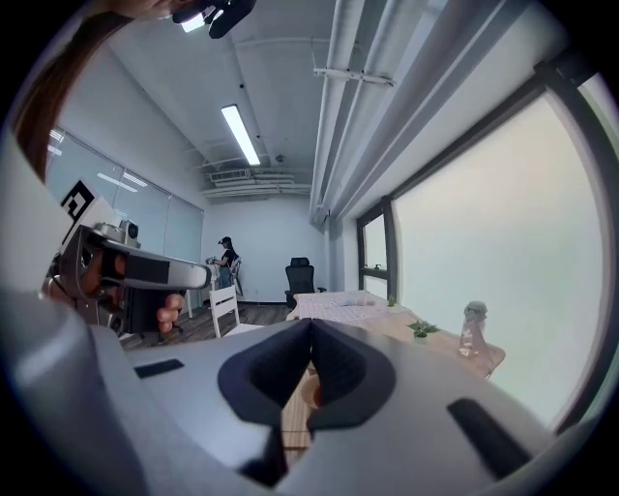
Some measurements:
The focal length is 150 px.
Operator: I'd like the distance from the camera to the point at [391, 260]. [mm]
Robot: Roughly 1462 mm from the viewpoint.
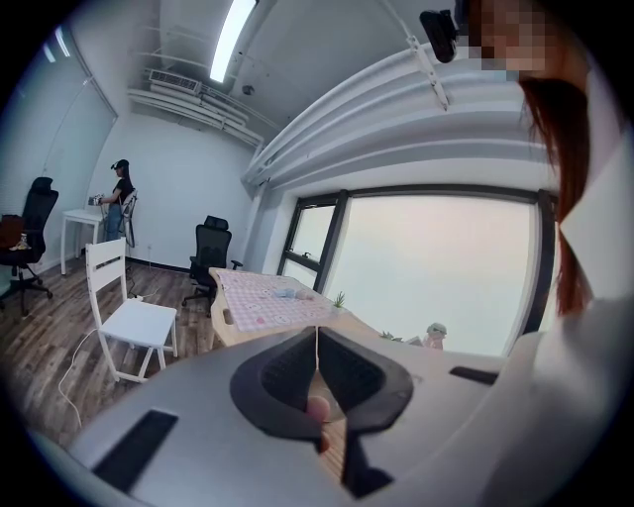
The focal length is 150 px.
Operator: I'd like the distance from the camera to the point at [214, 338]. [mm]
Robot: Roughly 1133 mm from the viewpoint.
